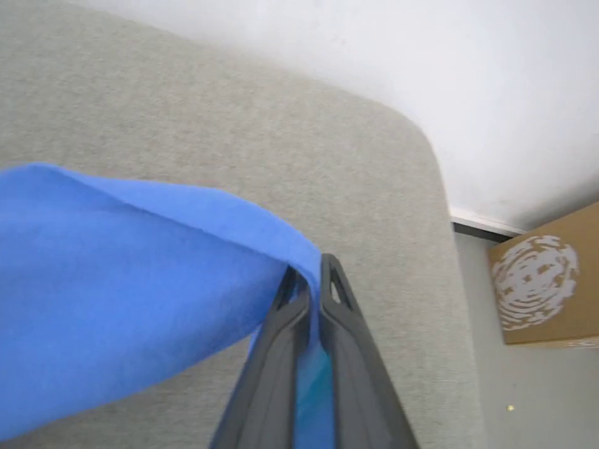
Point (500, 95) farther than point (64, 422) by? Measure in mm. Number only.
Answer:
258
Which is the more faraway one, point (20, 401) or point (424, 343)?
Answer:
point (424, 343)
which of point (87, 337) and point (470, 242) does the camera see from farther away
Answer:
point (470, 242)
